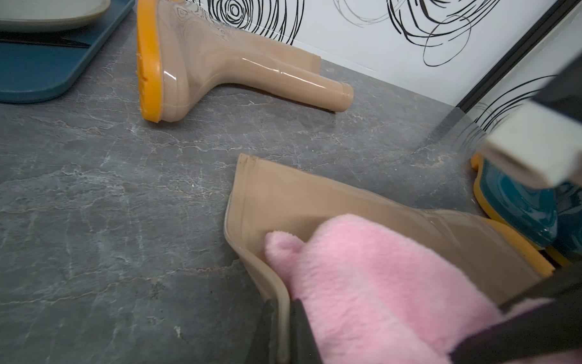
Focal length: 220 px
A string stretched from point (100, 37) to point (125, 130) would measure 0.137 meters.
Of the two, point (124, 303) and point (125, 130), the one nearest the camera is point (124, 303).
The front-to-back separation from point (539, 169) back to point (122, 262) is 0.037 meters.
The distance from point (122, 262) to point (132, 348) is 0.047 meters.
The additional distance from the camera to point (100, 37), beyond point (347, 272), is 0.127 meters.
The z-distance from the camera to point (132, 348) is 0.110 meters.
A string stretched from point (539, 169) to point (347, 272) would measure 0.091 meters.
